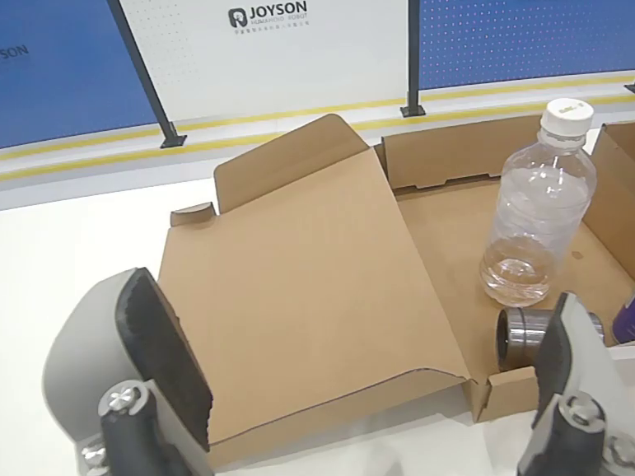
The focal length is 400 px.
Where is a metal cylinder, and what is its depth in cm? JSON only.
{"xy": [520, 328], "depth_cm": 29.7}
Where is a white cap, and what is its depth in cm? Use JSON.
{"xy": [567, 116], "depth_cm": 24.6}
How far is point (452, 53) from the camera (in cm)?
214.6
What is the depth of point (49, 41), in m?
1.89
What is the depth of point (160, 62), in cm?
203.2
